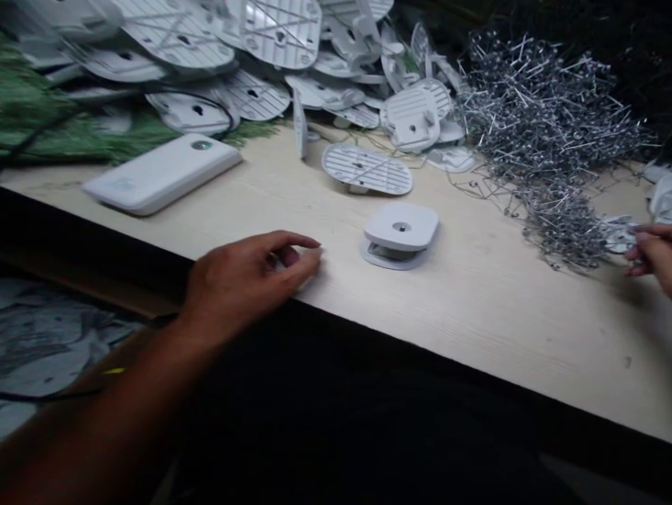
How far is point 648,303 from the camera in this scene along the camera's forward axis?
0.933ft

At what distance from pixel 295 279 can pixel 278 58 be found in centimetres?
39.2

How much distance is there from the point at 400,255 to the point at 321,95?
0.338m

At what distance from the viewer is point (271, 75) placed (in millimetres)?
475

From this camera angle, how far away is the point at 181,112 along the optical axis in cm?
48.7

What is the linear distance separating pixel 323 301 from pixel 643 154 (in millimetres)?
657

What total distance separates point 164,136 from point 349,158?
23.3 cm

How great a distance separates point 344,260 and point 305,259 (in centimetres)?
5.5

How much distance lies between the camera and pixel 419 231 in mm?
340

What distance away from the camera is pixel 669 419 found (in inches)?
8.99

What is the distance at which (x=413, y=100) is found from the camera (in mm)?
436

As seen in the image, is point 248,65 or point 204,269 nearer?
point 204,269

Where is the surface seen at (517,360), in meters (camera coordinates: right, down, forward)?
(0.198, 0.167, 0.291)

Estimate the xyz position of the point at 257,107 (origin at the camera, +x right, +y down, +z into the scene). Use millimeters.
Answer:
(-105, -284, 494)

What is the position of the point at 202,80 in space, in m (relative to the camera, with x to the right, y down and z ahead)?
(-0.167, -0.312, 0.485)

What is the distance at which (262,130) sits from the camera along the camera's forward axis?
497 mm

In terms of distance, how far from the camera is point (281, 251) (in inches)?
15.05

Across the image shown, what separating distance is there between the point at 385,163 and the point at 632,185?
1.554ft

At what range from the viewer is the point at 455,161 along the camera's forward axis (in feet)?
1.418
